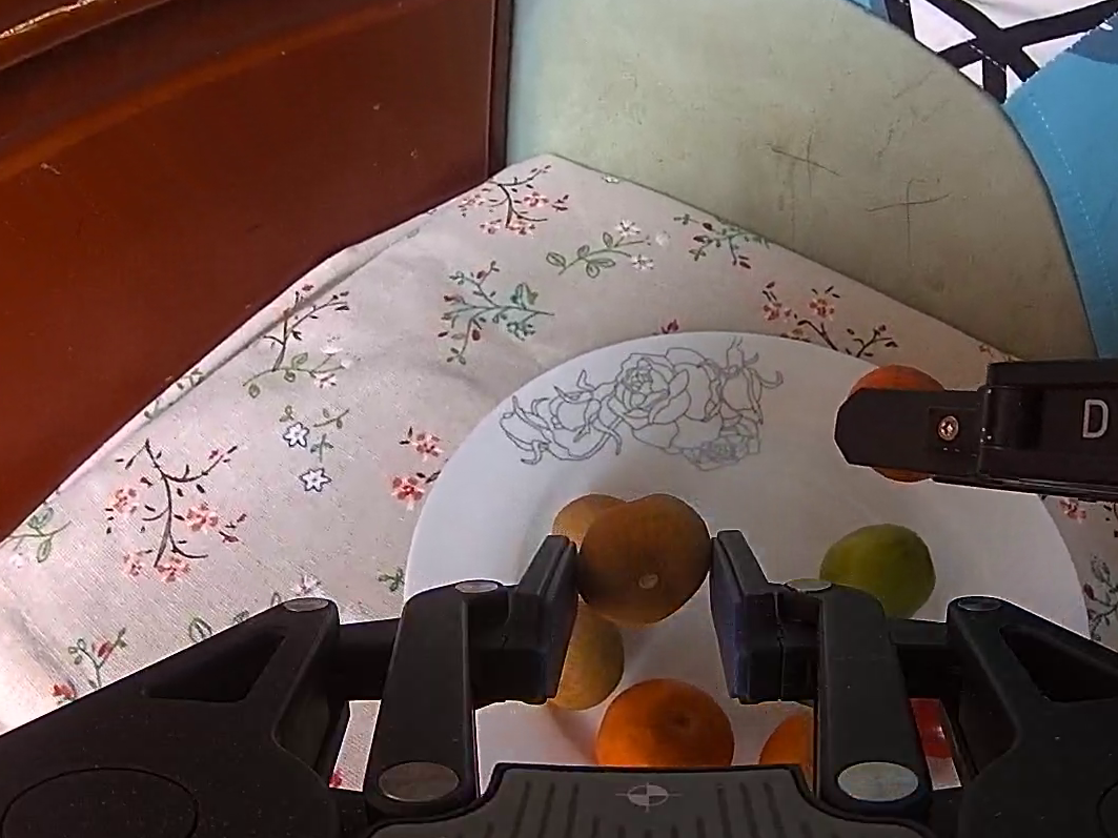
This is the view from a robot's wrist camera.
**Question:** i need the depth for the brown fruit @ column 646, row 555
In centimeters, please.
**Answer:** Around 14.3 centimeters

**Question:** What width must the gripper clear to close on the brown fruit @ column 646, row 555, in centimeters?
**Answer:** Around 2.7 centimeters

